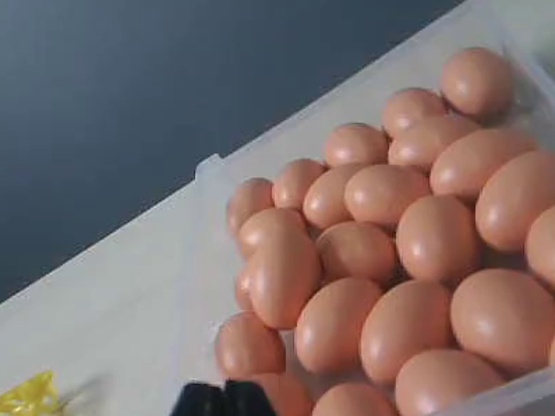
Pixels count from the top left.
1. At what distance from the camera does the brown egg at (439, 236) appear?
Approx. 34.7 cm.
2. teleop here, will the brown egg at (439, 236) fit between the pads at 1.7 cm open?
No.
